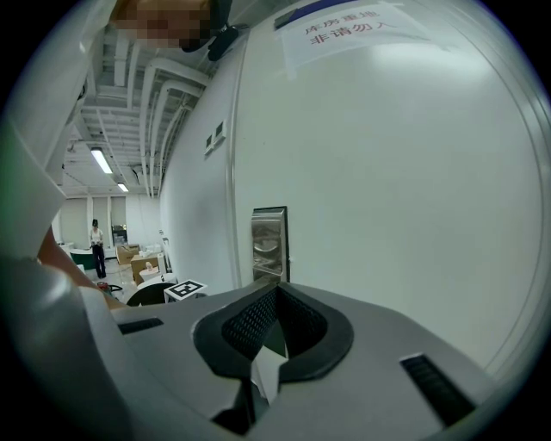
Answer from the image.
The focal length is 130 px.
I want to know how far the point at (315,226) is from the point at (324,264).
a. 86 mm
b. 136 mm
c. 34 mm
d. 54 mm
d. 54 mm
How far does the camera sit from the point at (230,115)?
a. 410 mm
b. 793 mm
a. 410 mm
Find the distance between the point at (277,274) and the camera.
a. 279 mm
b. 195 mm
b. 195 mm
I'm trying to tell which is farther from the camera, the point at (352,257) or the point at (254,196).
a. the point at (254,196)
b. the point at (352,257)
a. the point at (254,196)
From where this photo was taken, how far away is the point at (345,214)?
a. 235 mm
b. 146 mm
b. 146 mm
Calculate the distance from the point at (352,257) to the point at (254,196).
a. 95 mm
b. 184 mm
b. 184 mm
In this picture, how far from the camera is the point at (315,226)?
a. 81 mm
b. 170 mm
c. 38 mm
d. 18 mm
b. 170 mm
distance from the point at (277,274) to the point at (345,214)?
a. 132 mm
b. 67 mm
a. 132 mm
